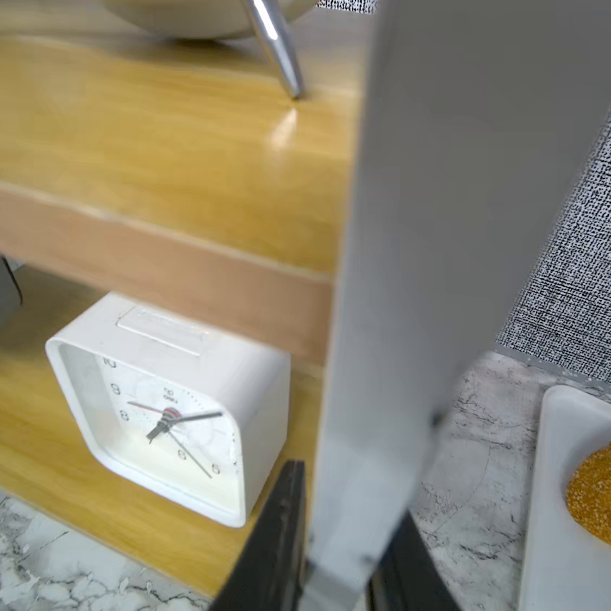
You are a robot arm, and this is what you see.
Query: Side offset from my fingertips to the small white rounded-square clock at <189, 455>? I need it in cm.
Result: 6.7 cm to the left
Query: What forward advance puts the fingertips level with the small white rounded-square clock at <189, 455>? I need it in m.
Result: 0.052 m
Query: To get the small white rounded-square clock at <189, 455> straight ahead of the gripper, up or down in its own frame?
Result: down
